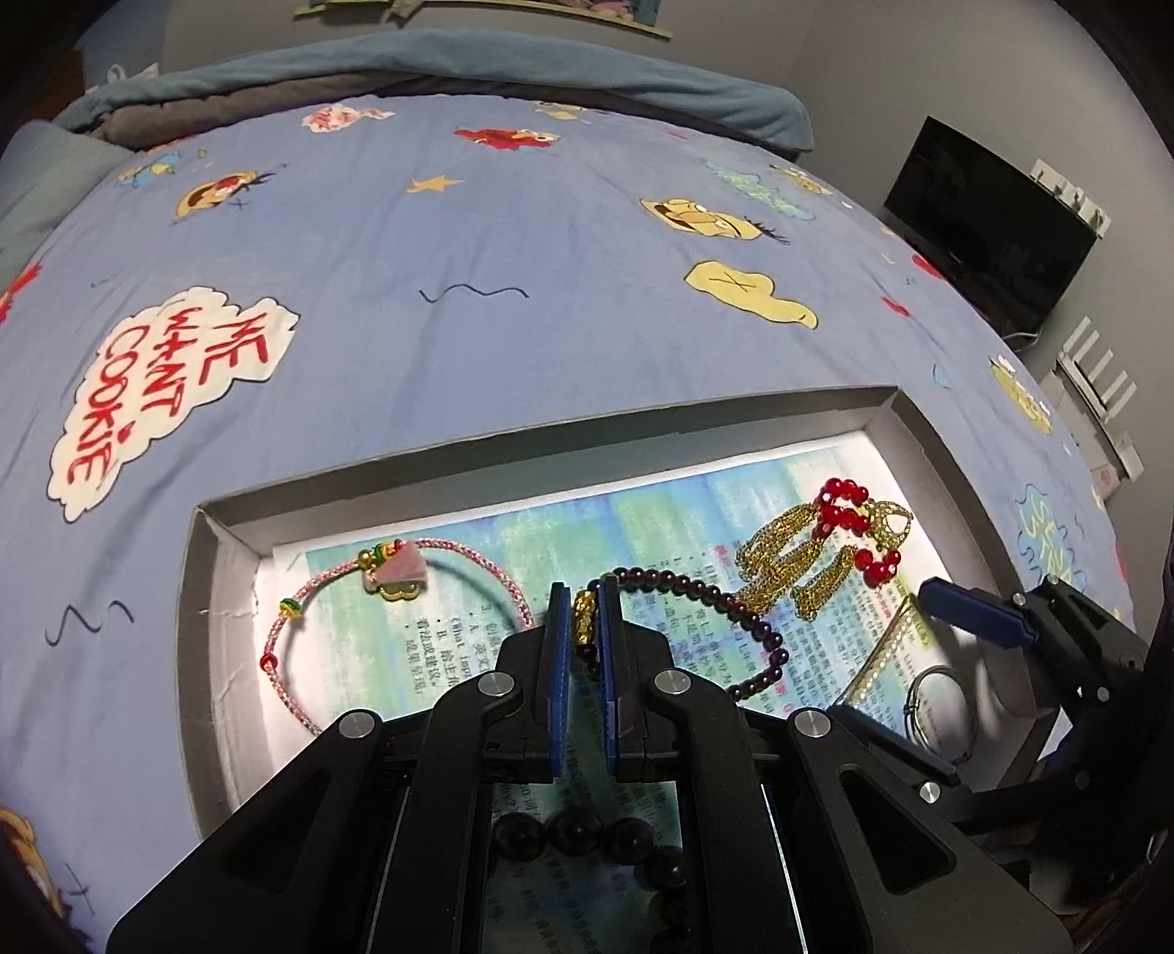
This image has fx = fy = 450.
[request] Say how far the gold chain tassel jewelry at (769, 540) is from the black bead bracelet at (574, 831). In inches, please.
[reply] 4.8
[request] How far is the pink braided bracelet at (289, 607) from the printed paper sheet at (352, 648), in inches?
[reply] 0.9
